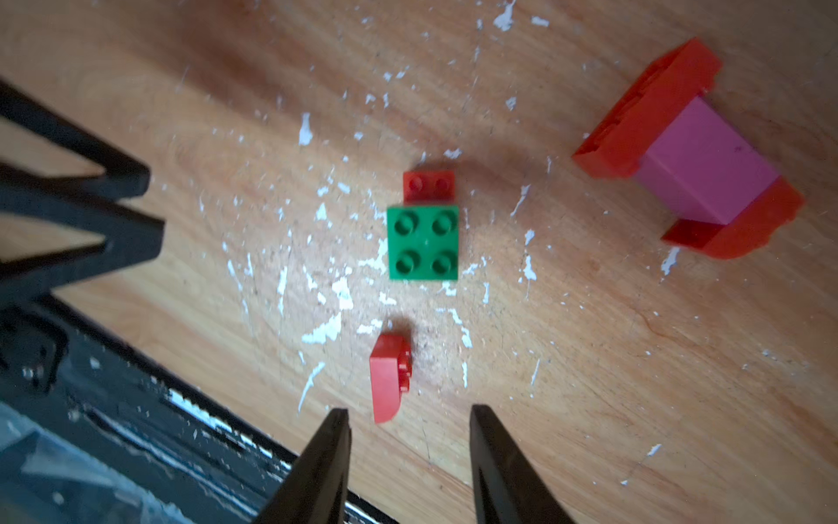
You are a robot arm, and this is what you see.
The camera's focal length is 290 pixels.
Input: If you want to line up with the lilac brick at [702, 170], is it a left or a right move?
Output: The lilac brick at [702, 170]? right.
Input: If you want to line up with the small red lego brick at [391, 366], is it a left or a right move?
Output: The small red lego brick at [391, 366]? left.
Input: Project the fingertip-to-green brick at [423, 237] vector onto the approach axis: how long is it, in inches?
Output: About 2.2 inches along the axis.
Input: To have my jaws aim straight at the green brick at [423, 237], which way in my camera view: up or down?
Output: Camera frame says up.
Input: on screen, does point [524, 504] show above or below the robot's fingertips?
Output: Point [524, 504] appears below the robot's fingertips in the photo.
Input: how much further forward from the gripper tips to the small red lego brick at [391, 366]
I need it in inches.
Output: 3.2 inches ahead.
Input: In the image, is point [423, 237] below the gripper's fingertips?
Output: No.
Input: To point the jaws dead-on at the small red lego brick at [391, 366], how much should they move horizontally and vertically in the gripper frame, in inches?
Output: It's 0.6 inches left and 2.4 inches down in the gripper's frame.
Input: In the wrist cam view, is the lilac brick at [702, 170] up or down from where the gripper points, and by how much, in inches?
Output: You need 2.2 inches up.
